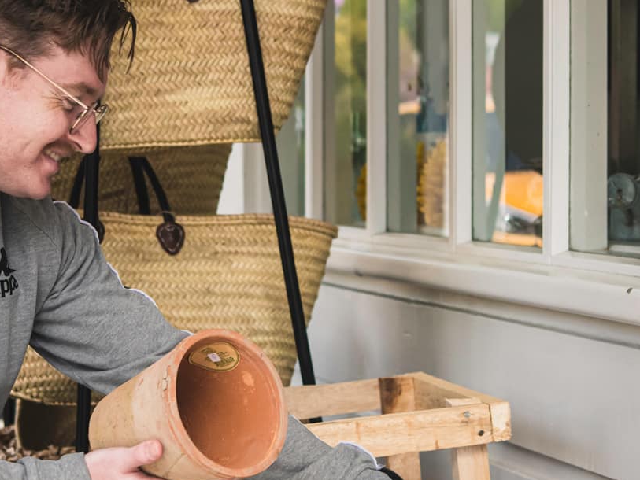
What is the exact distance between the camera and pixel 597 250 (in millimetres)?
2657

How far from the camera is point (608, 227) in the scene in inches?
104

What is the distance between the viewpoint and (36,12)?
1991 millimetres

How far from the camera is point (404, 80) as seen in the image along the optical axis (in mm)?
3478

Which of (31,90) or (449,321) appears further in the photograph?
(449,321)

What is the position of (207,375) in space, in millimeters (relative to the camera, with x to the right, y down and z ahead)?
(-142, 172, 1989)

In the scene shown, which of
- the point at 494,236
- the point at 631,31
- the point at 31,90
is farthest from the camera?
the point at 494,236

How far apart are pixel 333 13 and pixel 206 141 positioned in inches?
46.6

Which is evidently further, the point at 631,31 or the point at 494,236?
the point at 494,236

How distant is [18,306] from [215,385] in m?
0.40

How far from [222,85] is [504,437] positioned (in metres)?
0.82

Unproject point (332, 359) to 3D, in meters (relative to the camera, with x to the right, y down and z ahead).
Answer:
(0.03, 0.28, 3.71)

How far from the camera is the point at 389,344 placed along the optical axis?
11.0 ft

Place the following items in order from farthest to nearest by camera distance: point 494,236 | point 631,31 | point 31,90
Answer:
point 494,236 > point 631,31 > point 31,90

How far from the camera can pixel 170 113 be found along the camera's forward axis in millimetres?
2737

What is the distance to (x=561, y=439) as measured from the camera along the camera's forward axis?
264 centimetres

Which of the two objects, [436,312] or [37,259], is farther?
[436,312]

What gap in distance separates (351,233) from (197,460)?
75.5 inches

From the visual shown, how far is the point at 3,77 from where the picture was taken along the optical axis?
6.58 feet

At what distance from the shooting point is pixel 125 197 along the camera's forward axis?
134 inches

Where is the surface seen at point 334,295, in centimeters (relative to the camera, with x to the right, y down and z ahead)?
(4, 13, 368)

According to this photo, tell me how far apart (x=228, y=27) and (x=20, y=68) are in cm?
79

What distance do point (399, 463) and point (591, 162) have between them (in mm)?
617
